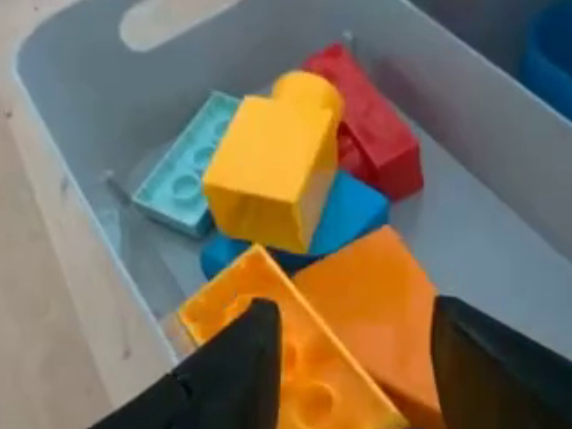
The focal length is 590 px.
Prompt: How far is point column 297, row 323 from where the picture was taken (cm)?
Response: About 16.4 centimeters

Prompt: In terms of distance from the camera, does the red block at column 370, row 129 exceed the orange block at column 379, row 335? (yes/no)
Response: Yes

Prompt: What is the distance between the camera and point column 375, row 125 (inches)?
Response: About 8.6 inches

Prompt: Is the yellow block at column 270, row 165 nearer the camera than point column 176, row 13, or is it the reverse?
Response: The yellow block at column 270, row 165

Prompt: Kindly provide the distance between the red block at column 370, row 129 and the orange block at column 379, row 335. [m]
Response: About 0.081 meters

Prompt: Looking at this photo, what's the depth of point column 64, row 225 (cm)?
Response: About 25.8 centimeters

